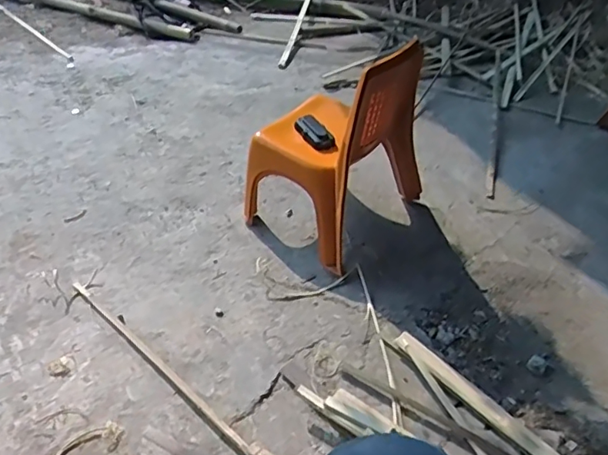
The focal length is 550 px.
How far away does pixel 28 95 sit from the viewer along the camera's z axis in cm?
187.5

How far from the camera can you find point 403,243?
1308 millimetres

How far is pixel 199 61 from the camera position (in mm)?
2235

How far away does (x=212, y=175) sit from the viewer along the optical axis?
1.519 meters

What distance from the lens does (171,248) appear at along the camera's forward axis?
125.1cm

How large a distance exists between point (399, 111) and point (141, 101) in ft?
3.324

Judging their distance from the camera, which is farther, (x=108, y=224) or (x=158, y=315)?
(x=108, y=224)

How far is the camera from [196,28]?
8.479 feet

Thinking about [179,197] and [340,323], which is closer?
[340,323]

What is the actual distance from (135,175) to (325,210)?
23.98 inches

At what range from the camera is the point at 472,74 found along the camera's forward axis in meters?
2.580

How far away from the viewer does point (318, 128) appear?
4.144ft

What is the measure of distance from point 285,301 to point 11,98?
1.323 metres

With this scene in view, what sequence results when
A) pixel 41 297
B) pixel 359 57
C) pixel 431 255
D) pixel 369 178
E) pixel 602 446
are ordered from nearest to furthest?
1. pixel 602 446
2. pixel 41 297
3. pixel 431 255
4. pixel 369 178
5. pixel 359 57

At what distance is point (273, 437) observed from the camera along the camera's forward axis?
899mm

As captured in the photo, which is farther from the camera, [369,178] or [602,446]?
[369,178]

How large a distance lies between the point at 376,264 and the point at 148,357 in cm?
51.6

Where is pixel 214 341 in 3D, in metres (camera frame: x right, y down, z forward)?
(-0.171, 0.218, 1.042)

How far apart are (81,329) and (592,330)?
42.13 inches

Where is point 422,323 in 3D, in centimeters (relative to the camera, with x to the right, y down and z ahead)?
(23.9, 19.4, 110.5)

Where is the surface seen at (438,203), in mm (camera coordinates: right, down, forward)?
(362, -65, 1471)

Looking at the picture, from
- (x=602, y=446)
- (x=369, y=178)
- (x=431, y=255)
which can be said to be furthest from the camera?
(x=369, y=178)

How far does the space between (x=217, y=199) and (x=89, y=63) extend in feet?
3.647
